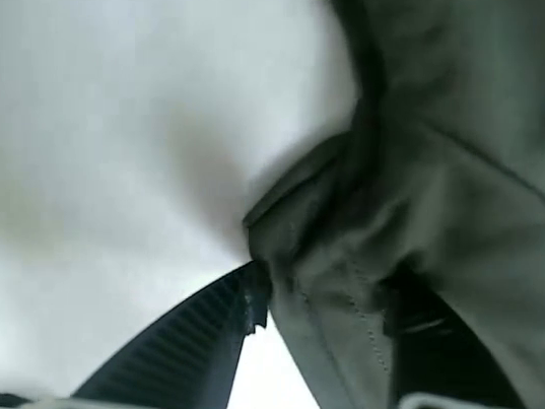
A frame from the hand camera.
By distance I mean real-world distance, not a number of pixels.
[INFO] Euclidean distance the point at (70, 239) to the point at (211, 340): 49 mm.
[INFO] estimated depth of the point at (21, 187): 114 mm.
[INFO] lens-to-point at (157, 73) distance: 95 mm.
[INFO] the point at (70, 239) camera distance: 120 mm.
[INFO] the point at (185, 402) observed depth: 82 mm.
[INFO] depth at the point at (107, 29): 92 mm.
[INFO] distance camera to the point at (172, 35): 91 mm.
[INFO] the point at (211, 340) depth: 98 mm.
